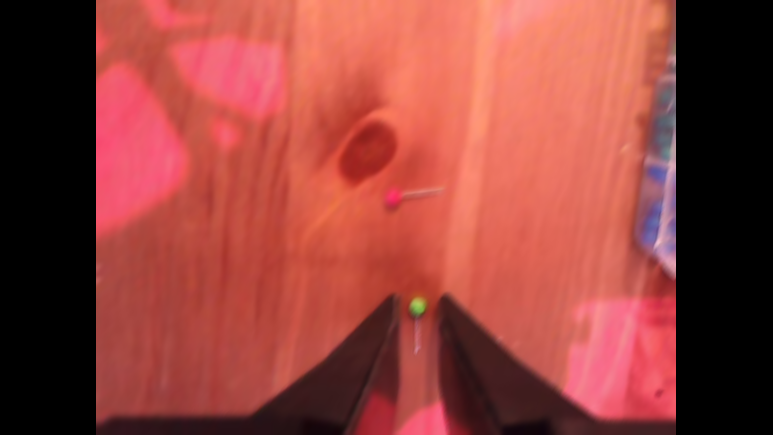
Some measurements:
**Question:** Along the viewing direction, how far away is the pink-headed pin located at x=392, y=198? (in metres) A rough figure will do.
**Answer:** 0.13 m

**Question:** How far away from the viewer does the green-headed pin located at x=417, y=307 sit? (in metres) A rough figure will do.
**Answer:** 0.13 m

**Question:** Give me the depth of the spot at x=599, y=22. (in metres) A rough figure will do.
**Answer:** 0.12 m

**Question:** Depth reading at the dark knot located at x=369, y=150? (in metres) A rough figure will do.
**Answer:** 0.13 m

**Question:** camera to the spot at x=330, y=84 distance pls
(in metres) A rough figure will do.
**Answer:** 0.12 m

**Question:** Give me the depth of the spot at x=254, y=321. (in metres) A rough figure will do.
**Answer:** 0.13 m

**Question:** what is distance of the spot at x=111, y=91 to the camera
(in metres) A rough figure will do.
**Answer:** 0.12 m

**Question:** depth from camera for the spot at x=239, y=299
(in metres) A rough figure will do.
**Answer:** 0.13 m

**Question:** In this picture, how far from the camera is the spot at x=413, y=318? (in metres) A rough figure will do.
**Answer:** 0.14 m

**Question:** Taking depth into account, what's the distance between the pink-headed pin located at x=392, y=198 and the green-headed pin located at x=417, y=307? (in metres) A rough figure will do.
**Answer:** 0.03 m

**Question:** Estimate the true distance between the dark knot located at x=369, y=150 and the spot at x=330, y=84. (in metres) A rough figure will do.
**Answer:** 0.02 m

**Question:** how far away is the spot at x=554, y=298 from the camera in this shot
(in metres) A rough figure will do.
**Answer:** 0.14 m

